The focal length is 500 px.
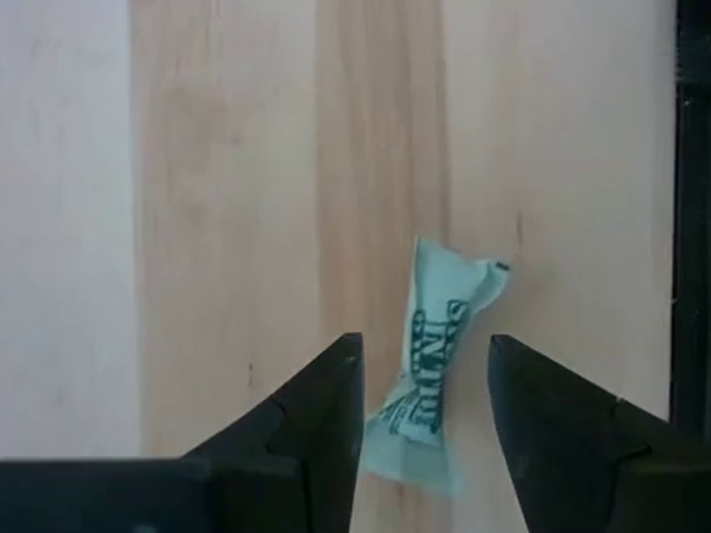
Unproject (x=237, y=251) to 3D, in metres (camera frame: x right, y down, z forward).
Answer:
(-0.029, -0.004, 0.125)

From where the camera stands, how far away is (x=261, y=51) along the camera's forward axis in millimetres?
123

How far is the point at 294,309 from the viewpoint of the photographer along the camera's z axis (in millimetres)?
127

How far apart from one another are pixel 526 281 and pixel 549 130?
0.134 feet

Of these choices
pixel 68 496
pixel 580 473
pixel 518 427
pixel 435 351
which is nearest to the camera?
pixel 68 496

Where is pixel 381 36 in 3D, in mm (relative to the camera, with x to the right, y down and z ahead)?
(7, -58, 126)

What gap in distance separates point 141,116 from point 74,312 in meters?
0.049

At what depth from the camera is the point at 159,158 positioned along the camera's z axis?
122 millimetres

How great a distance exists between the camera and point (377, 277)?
12.8cm

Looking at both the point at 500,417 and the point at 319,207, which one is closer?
the point at 500,417

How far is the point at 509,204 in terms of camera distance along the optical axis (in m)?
0.130

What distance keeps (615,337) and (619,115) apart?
0.061 metres

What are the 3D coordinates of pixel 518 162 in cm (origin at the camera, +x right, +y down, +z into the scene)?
(4.3, -2.7, 13.0)

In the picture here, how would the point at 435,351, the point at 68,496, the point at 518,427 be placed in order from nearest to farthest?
the point at 68,496 → the point at 518,427 → the point at 435,351

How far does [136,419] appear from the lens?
0.408ft

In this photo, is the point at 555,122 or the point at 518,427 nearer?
the point at 518,427

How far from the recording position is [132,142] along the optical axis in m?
0.122

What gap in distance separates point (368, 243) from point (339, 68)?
0.044 meters

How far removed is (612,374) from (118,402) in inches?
5.09

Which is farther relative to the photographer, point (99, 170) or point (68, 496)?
point (99, 170)

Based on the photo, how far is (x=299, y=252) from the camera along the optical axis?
12.6 centimetres

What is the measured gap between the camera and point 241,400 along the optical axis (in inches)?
4.97

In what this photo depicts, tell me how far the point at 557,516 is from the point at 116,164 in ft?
0.385
